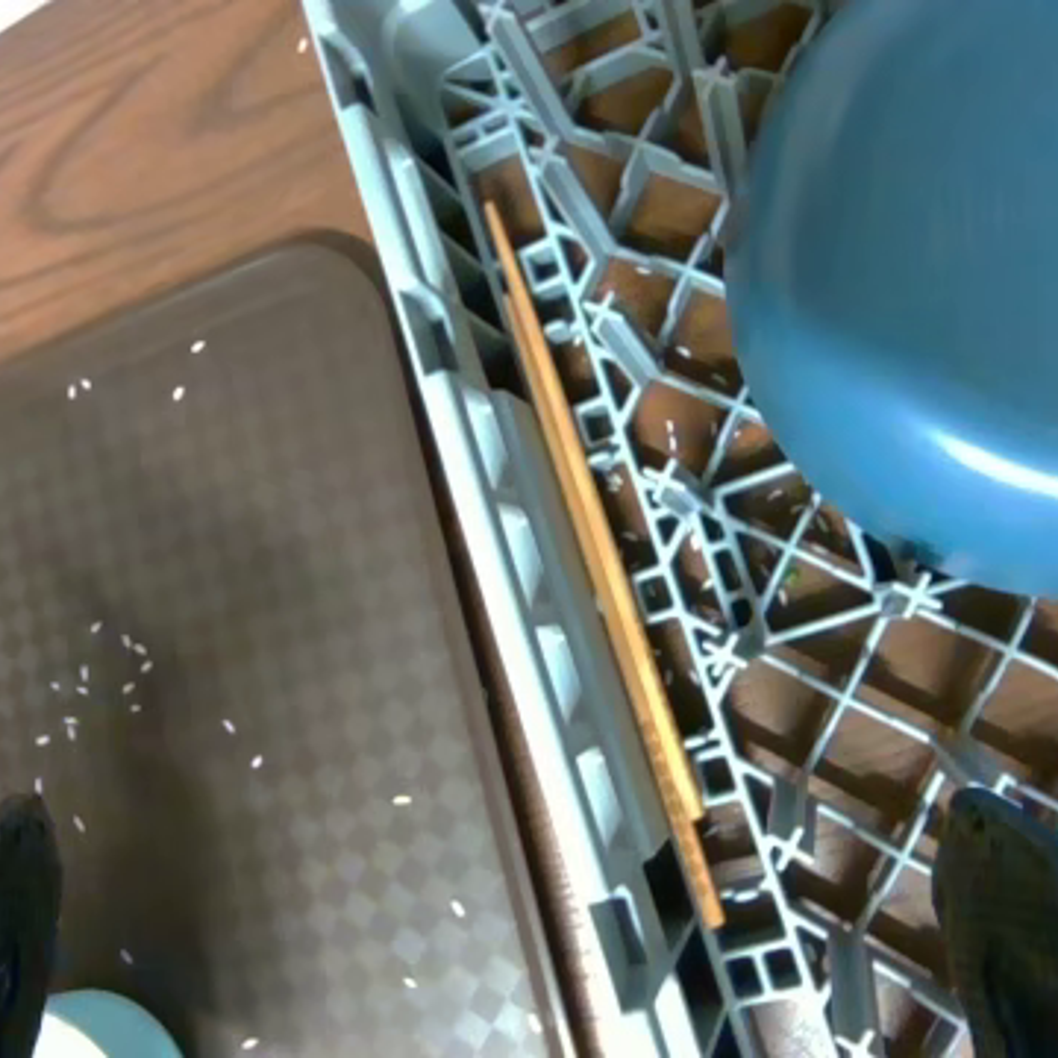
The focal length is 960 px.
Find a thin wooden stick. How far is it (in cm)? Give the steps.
Pixel: (674, 780)
Endpoints: (487, 203), (722, 924)
Size in the image = √((722 - 487)² + (924 - 203)²) = 758 px
Actual size ≈ 27.6 cm
Depth = focal length × actual size / size in the image = 960 × 27.6 / 758 = 35.0 cm
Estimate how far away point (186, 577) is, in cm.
42.3
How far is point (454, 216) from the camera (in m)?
0.368
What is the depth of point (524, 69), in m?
0.328
